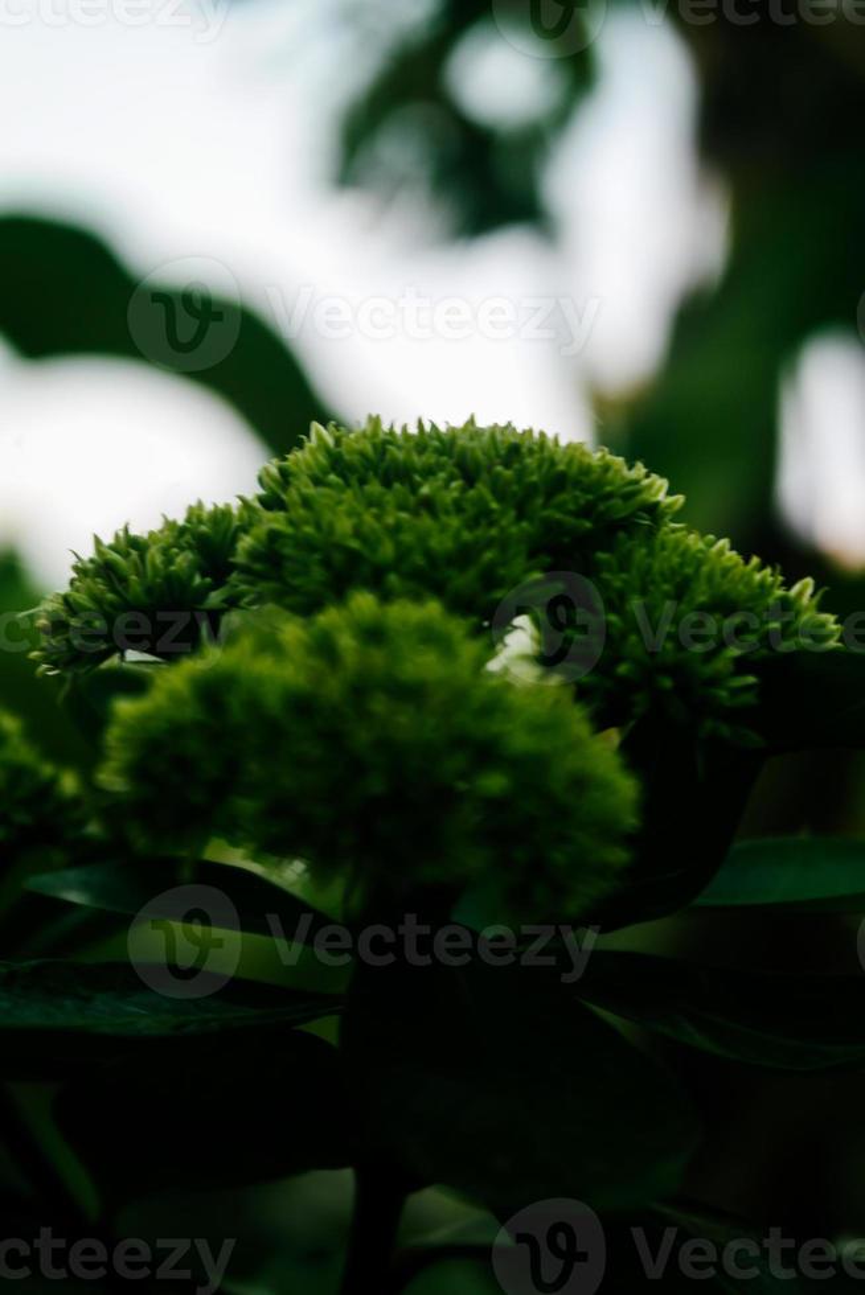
The green flower bud cluster located at (462, 558) has a depth from the camera of 0.22m.
The distance between the lens and the blurred leaf located at (509, 1089) is 0.22m.
The depth at the dense bud head located at (377, 760) is 0.20m.
